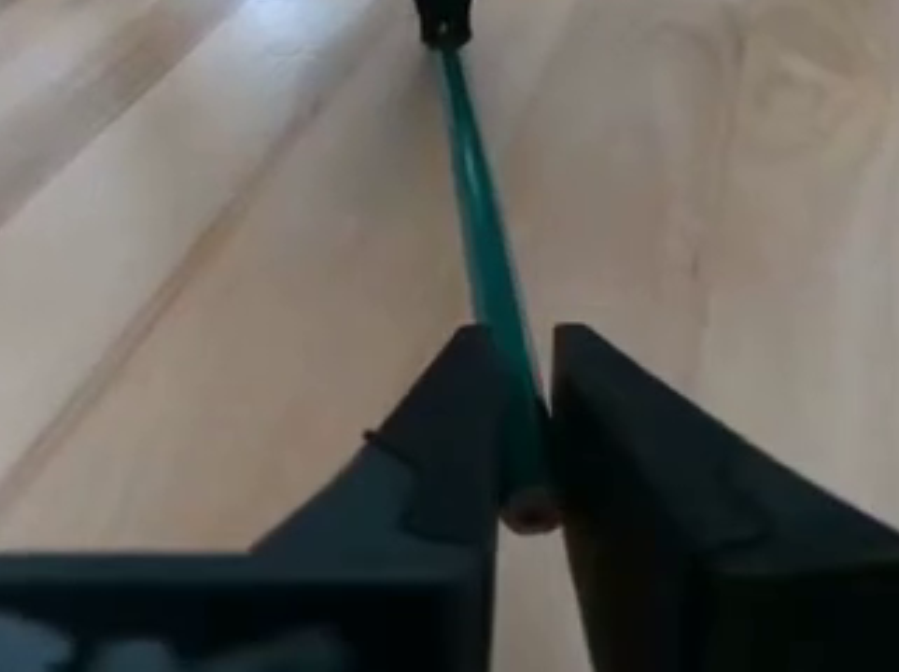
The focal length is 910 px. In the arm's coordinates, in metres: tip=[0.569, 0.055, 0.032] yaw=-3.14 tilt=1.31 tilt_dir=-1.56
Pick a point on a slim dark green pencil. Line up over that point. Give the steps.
Slim dark green pencil: pixel (527, 497)
Going straight down, the gripper lands at: (516, 532)
Error right in the image ≈ -0.001 m
Error up in the image ≈ -0.021 m (measured in the arm's xy plane; from this camera angle, the point appears above the landing spot)
Image right, in the arm's axes = (cos(yaw), sin(yaw)) = (cos(-3.14), sin(-3.14)) = (-1.000, -0.002)
Image up, in the arm's axes = (-sin(yaw), cos(yaw)) = (0.002, -1.000)
Move = error right × image right + error up × image up = -0.001 × (-1.000, -0.002) + (-0.021) × (0.002, -1.000) = (0.001, 0.021) m
Goal = tip + move = (0.569, 0.055) + (0.001, 0.021) = (0.570, 0.076) m
Length of the move = √(0.001² + 0.021²) = 0.021 m
Lined up to begin with (within 0.02 m)? 0.021 ≥ 0.02, so no
